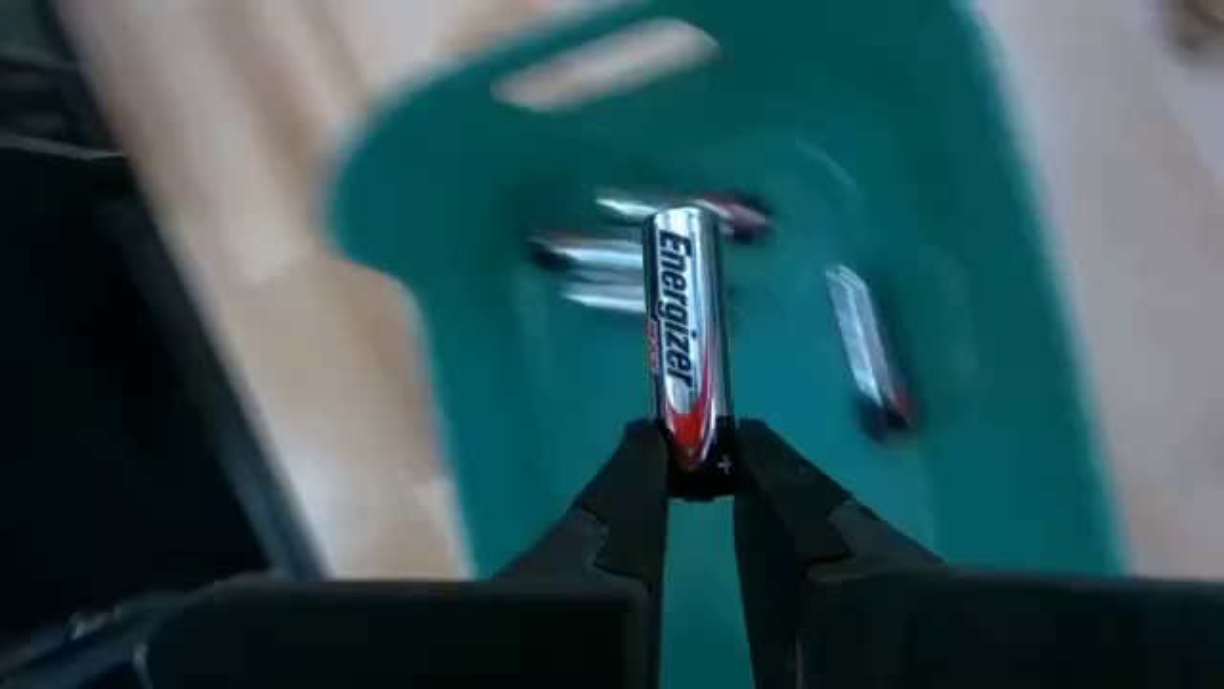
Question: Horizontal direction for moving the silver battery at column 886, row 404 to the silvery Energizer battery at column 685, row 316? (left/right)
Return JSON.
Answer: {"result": "left"}

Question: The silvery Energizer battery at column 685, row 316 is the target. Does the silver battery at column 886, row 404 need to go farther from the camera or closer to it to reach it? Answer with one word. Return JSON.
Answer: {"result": "closer"}

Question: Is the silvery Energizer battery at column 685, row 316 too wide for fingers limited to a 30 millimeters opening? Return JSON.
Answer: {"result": false}

